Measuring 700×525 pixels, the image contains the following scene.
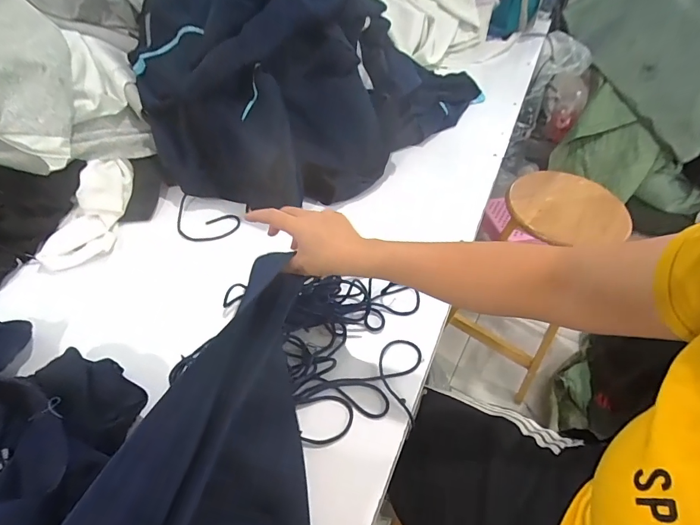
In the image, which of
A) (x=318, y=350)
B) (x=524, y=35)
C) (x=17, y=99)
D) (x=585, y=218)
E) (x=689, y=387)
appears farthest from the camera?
(x=524, y=35)

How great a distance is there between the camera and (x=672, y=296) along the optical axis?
0.270 m

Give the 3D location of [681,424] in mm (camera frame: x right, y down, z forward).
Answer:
(193, 94, 229)

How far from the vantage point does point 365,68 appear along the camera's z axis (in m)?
0.819

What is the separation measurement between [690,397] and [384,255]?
11.08 inches

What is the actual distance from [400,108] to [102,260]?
654 mm

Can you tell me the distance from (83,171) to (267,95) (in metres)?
0.344

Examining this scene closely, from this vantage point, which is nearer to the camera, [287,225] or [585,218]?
[287,225]

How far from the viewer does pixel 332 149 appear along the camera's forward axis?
2.433 ft

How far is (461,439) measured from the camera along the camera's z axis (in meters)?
0.482

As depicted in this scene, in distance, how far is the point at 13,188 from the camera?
656mm

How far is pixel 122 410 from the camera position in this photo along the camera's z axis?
0.447 m

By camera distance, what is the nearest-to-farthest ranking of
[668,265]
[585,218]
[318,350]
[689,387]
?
1. [689,387]
2. [668,265]
3. [318,350]
4. [585,218]

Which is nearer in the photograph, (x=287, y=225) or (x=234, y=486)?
(x=234, y=486)

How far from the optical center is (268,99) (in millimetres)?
678

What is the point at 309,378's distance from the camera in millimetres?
510

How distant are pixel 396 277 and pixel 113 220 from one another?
0.528 meters

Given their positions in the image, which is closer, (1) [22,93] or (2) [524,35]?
(1) [22,93]

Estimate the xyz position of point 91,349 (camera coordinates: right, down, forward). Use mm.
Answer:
(-347, 116, 531)

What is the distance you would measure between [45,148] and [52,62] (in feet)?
0.506

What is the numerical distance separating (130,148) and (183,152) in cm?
11.1

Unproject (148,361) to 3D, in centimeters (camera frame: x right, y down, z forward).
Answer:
(-27.1, 13.3, 53.2)

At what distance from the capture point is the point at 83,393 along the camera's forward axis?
45.6 cm
